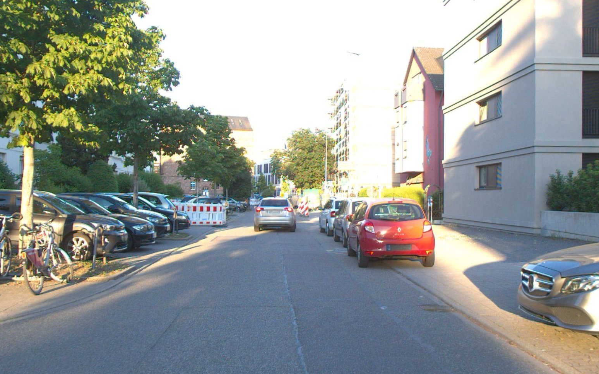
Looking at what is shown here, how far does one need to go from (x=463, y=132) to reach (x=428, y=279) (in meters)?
21.0

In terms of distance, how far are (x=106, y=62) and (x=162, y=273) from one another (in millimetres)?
4194

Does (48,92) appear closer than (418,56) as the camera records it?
Yes

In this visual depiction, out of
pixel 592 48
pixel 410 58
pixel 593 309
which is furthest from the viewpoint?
pixel 410 58

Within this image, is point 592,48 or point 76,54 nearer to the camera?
point 76,54

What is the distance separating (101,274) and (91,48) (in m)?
4.35

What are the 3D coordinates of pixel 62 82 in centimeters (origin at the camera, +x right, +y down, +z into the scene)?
(-428, -180, 1126)

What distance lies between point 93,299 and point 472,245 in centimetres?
1318

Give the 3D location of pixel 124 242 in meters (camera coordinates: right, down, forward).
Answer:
(-4.14, 1.24, 14.68)

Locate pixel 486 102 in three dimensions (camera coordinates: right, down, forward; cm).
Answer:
(874, -377, 2926)

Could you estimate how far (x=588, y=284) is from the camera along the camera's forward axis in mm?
6511

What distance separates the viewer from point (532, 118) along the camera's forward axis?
76.2 feet

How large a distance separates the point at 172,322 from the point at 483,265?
27.9ft

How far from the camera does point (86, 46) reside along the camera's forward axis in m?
11.9

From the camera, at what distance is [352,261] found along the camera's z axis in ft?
50.0

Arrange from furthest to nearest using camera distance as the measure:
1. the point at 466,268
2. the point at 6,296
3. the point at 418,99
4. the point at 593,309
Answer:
1. the point at 418,99
2. the point at 466,268
3. the point at 6,296
4. the point at 593,309

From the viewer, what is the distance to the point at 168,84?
879 inches

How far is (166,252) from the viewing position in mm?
17336

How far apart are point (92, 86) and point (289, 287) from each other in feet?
16.3

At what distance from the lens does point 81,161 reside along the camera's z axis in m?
43.9

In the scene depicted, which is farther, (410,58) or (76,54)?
(410,58)

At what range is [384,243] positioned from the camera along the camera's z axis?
13.5m

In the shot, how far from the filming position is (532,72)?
2346cm
